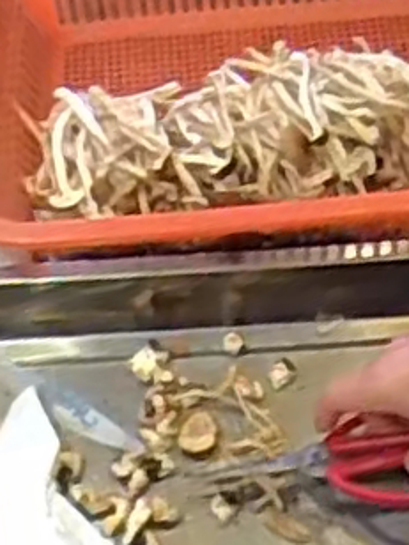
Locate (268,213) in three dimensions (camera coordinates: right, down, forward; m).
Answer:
(0.037, -0.035, 0.622)

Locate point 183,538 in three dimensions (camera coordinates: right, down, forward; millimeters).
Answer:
(-12, 151, 619)

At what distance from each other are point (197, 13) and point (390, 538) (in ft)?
1.421

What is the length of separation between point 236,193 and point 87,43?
0.235 meters

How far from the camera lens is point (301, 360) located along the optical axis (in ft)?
2.215

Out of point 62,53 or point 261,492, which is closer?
point 261,492

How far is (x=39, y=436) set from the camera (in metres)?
0.642

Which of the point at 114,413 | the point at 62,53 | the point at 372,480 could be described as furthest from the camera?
the point at 62,53

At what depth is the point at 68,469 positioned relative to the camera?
0.640m

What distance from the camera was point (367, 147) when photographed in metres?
0.668

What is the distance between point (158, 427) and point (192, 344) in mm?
62

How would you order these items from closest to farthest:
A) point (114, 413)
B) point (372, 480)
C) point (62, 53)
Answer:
point (372, 480) → point (114, 413) → point (62, 53)

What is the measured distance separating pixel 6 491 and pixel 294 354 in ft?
0.630

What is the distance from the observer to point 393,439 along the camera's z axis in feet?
1.967

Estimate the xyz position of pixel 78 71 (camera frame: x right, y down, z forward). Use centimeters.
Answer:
(-9.5, -15.2, 80.5)

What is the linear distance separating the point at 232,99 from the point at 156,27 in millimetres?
174

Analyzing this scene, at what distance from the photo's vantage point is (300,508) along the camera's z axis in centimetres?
62.8

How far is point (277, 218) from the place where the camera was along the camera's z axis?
24.61 inches

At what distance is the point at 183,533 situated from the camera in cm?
62.1

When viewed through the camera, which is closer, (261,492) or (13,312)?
(261,492)

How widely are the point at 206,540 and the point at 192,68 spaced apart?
35.8 centimetres

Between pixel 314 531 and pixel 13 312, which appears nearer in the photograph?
pixel 314 531

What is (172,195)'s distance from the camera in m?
0.668
